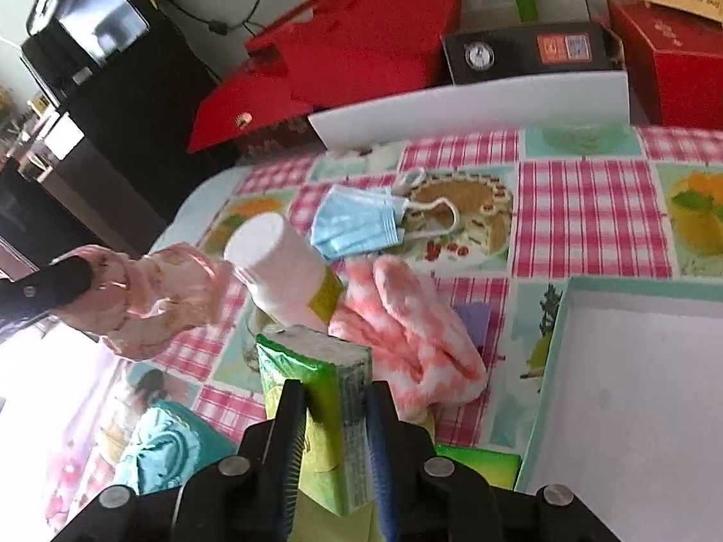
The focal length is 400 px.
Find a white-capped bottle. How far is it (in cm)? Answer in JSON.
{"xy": [282, 265], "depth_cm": 24.8}
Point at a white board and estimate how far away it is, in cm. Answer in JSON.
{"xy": [465, 111], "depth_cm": 39.5}
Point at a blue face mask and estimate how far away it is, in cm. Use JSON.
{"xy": [362, 220], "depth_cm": 33.6}
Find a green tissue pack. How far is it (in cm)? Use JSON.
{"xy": [324, 401], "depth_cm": 10.7}
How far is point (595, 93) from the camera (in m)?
0.303
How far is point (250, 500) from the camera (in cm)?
7.1
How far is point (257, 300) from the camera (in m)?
0.271
